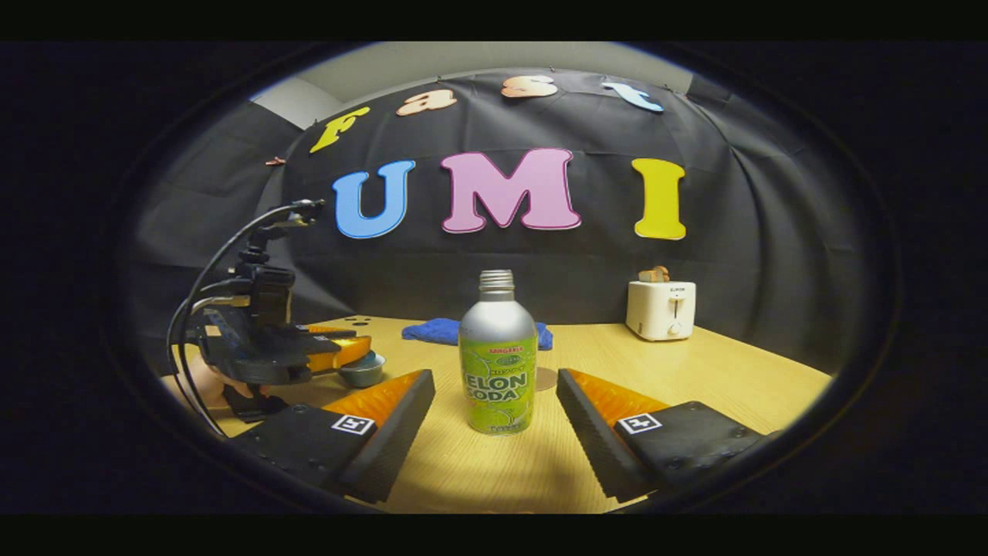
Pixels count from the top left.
**If the frame stays fixed, which way must the picture move to put the white toaster in the centre, right or left?**
left

**If a tool sweeps the bottle at pixel x=499, y=334 leftward in the camera image, does the bottle at pixel x=499, y=334 get closer to the white toaster?**
no

**If the bottle at pixel x=499, y=334 and the white toaster were lined up directly in front of the lens without changing how far each is from it, which would stay fully visible, the white toaster or the bottle at pixel x=499, y=334?**
the bottle

